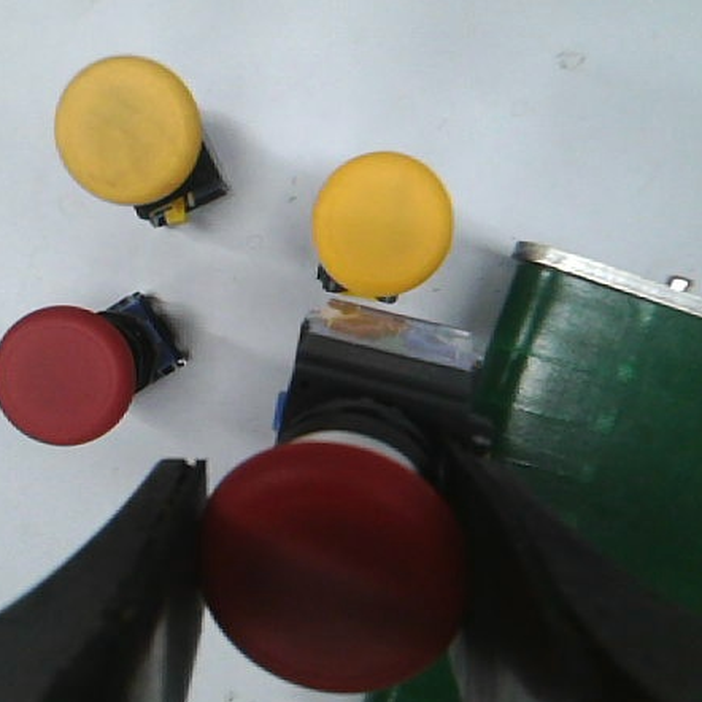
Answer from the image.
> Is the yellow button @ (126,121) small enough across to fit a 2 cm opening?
No.
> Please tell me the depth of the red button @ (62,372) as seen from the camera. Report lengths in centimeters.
From the viewpoint of this photo, the red button @ (62,372) is 21.3 cm away.
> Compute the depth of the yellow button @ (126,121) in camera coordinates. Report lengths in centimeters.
Seen from the camera, the yellow button @ (126,121) lies at a depth of 20.6 cm.
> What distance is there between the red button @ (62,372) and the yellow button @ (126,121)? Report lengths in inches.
distance from the red button @ (62,372) to the yellow button @ (126,121) is roughly 2.7 in
